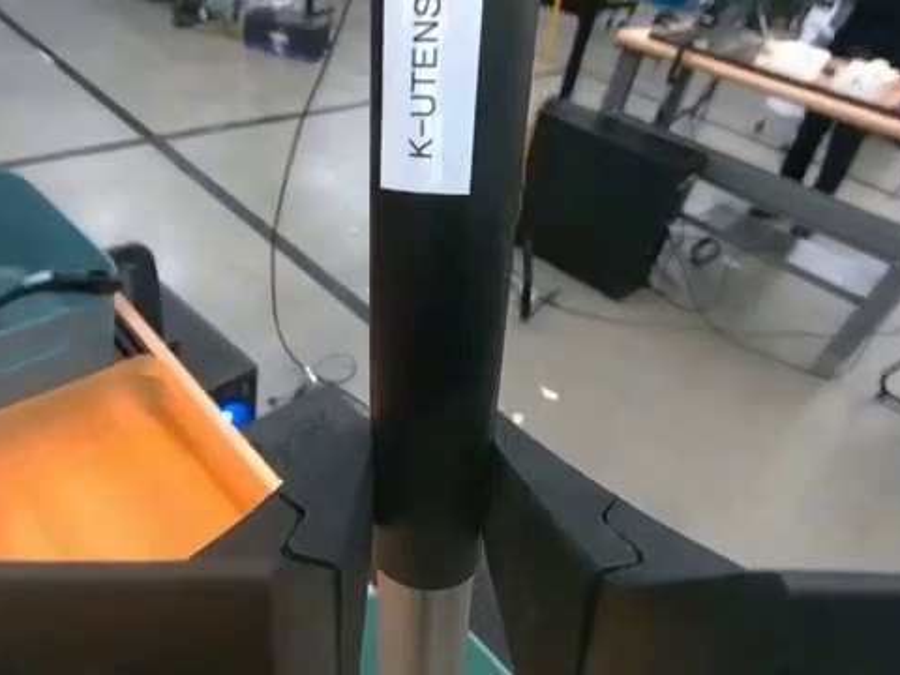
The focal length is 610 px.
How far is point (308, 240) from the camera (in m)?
2.429
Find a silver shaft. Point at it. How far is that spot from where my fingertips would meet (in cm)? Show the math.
Where the fingertips would meet: pixel (438, 445), depth ≈ 10.9 cm
Silver shaft: pixel (424, 615), depth ≈ 9.9 cm
Forward = object depth − fingertip depth = 9.9 − 10.9 = -1.0 cm
Right of the fingertips ≈ -0.3 cm
Down from the fingertips ≈ 2.6 cm
Straight-line distance = √(forward² + right² + down²) = √((-1.0)² + (-0.3)² + 2.6²) = 2.8 cm
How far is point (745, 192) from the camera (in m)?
2.109
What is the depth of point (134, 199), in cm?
251.2
